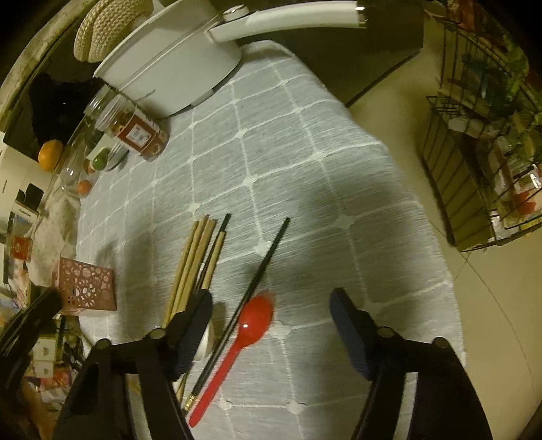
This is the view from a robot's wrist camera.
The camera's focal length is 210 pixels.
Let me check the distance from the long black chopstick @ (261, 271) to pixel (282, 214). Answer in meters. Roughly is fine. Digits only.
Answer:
0.05
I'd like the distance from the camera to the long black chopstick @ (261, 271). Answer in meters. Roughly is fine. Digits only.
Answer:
0.17
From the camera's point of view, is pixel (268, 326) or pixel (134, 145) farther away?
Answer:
pixel (134, 145)
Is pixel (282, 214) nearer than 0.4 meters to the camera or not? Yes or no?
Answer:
Yes.
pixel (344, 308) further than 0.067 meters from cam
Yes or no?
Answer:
Yes.
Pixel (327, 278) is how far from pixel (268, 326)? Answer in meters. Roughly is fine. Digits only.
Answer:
0.06
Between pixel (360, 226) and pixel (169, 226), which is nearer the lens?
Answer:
pixel (360, 226)
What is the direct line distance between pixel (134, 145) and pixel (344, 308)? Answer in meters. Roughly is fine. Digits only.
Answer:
0.32
